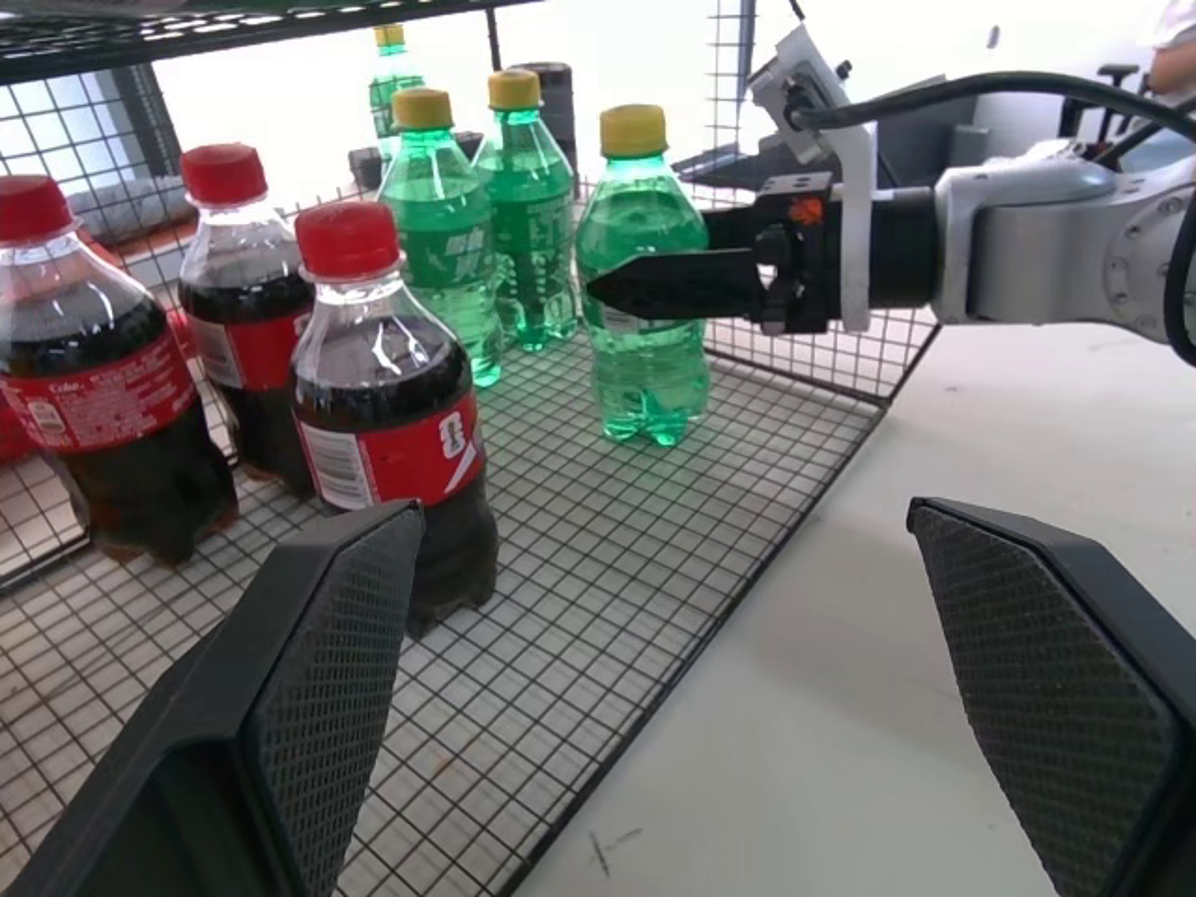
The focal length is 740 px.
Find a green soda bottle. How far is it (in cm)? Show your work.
Pixel: (526, 172)
Edge pixels: (506, 72), (551, 339)
Size in the image = √((551 - 506)² + (339 - 72)²) = 271 px
Physical size ≈ 15.4 cm
Distance from the camera = focal length · physical size / size in the image = 740 · 15.4 / 271 = 42.1 cm
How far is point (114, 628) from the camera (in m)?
0.298
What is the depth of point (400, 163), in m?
0.362
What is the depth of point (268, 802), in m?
0.061
